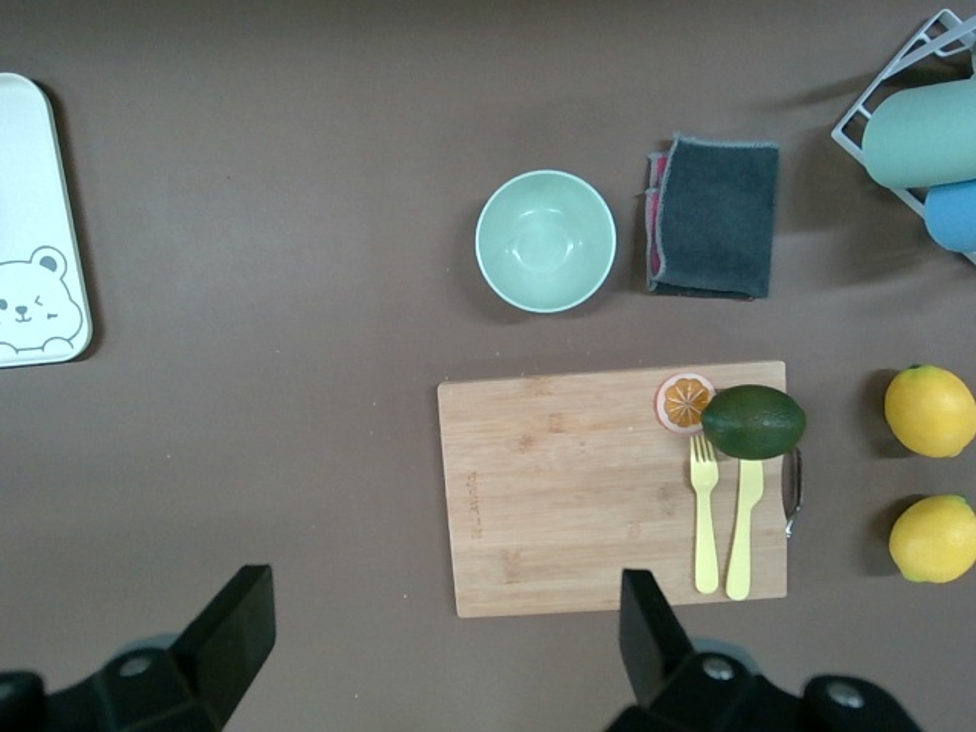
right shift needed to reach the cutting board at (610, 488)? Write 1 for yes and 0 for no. 1
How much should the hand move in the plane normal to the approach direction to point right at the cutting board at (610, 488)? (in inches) The gripper should go 5.1 inches right and 4.0 inches down.
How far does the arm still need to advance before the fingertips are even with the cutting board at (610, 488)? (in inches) Around 15.5 inches forward.
